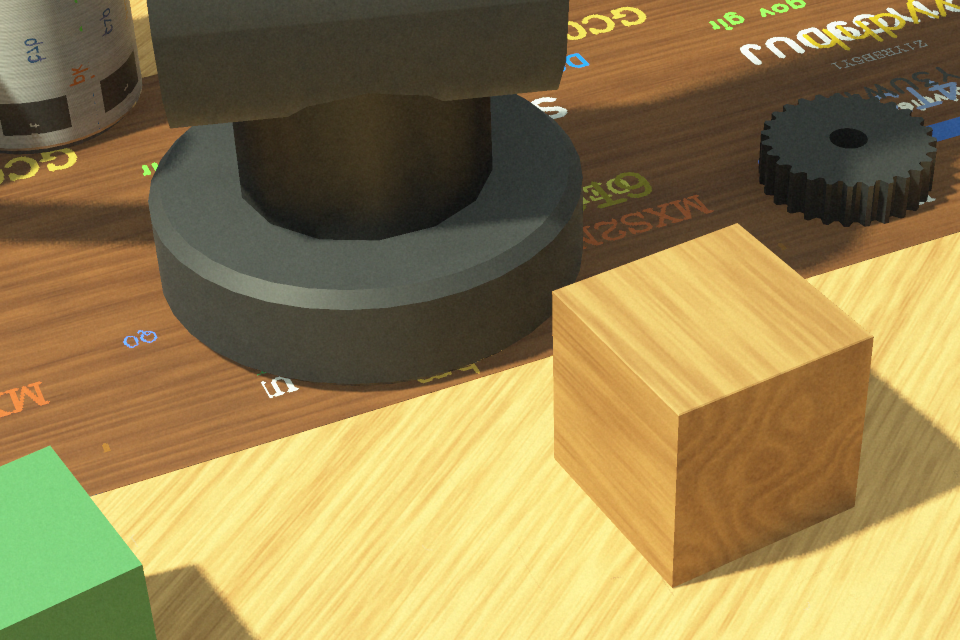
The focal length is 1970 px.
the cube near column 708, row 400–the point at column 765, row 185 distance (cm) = 18.7
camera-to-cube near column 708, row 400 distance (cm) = 47.7
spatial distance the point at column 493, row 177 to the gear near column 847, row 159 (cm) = 12.1
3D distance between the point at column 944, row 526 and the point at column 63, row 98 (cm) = 33.0
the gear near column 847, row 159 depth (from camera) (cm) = 63.7
